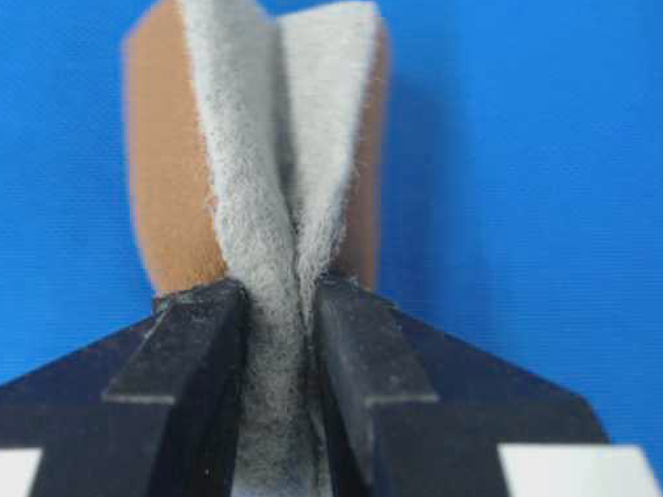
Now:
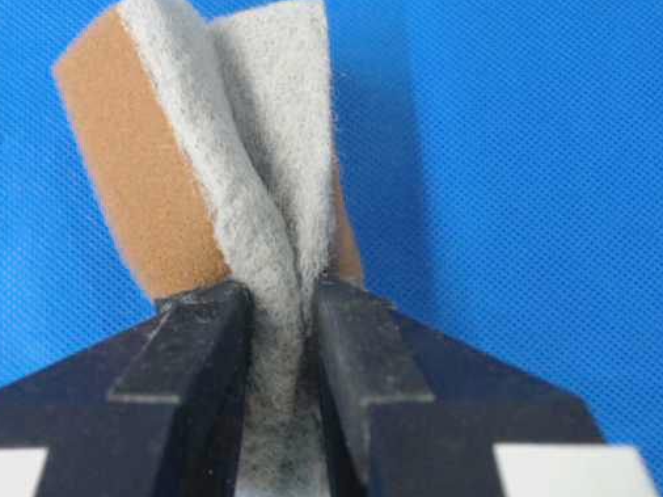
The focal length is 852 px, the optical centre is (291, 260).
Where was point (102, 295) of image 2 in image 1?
hidden
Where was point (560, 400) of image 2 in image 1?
on the gripper
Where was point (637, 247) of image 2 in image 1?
out of view
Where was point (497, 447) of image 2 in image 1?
on the gripper
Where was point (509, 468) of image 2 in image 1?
on the gripper
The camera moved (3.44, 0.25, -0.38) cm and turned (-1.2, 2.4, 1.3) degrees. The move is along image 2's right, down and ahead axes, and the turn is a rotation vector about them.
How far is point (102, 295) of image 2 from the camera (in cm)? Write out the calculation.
Match in image 1: hidden, so can't triangulate
Depth by eye ≈ 18.7 cm
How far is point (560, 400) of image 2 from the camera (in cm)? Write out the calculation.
Match in image 1: it moves with the camera, so can't triangulate
Depth by eye ≈ 8.3 cm
